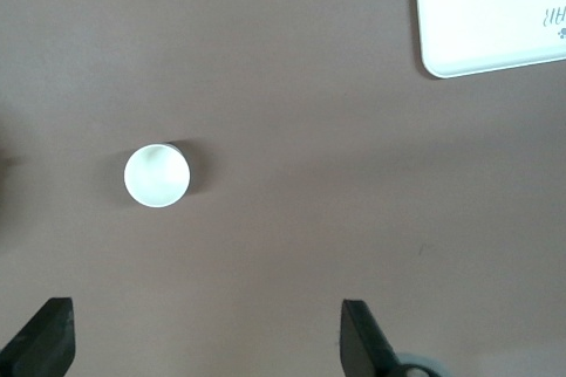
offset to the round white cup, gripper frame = left 8 centimetres / up 1 centimetre / forward 38 centimetres
